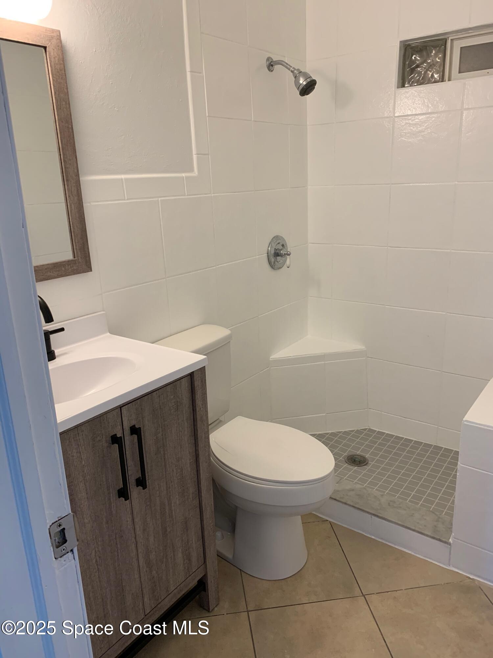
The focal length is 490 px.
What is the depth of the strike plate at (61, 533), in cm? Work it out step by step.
Edge pixels: (70, 512), (56, 559)
Physical span ≈ 7.0 cm
Span in the image = √((70 − 56)² + (559 − 512)²) = 49 px
Depth = focal length × physical span / span in the image = 490 × 7.0 / 49 = 70.0 cm
